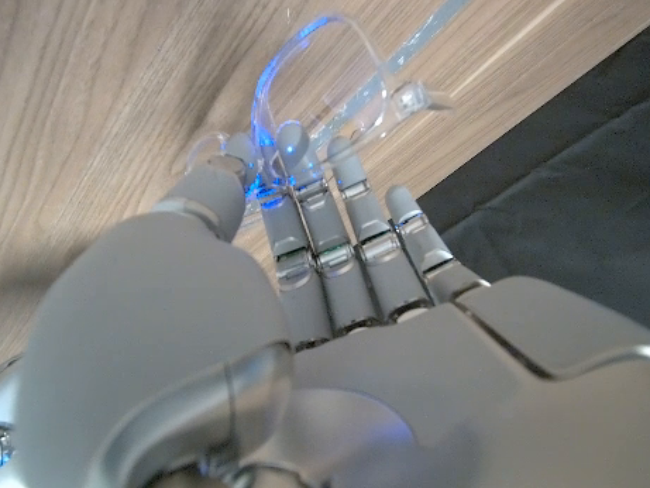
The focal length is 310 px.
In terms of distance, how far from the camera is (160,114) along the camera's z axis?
0.23 m

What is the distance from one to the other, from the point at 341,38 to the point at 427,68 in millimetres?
103

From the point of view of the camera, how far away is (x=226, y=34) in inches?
8.00

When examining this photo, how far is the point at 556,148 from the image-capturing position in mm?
427

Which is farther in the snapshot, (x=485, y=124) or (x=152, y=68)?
(x=485, y=124)

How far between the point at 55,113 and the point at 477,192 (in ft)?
1.58

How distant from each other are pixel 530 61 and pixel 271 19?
0.995 feet

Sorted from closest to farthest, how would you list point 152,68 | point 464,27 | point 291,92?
point 152,68 < point 291,92 < point 464,27

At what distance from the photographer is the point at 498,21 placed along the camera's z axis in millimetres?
293

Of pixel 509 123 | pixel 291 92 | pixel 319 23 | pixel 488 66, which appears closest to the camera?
pixel 319 23

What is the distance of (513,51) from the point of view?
13.11 inches

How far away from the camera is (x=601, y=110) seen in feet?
1.34

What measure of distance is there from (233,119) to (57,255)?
211 mm

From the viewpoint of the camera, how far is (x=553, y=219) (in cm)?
41.7

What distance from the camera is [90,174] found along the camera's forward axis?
0.24m

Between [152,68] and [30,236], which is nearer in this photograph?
[152,68]

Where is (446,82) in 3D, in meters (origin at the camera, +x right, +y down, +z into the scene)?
(0.122, -0.149, 0.328)

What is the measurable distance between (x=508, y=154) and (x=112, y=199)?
0.49 m

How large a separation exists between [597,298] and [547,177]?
150mm

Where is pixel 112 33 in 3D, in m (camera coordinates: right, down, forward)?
(-0.120, -0.109, 0.177)

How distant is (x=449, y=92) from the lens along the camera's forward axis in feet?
1.12

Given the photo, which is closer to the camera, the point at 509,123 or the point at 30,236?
the point at 30,236

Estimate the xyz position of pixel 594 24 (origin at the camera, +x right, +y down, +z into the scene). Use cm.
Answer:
(28.6, -21.4, 35.3)
